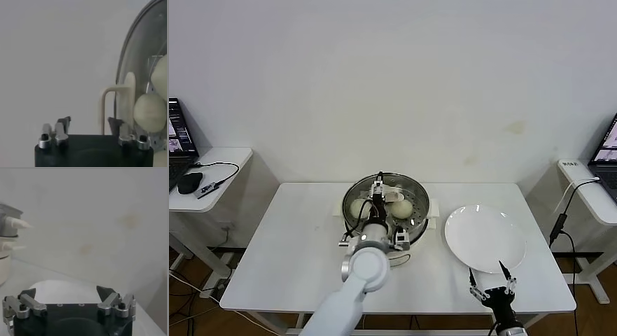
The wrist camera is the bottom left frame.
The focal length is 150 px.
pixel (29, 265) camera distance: 67.2 centimeters
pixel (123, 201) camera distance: 71.0 centimeters
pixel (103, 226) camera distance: 71.7 centimeters
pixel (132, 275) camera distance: 75.1 centimeters
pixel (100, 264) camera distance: 73.6 centimeters
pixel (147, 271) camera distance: 75.3 centimeters
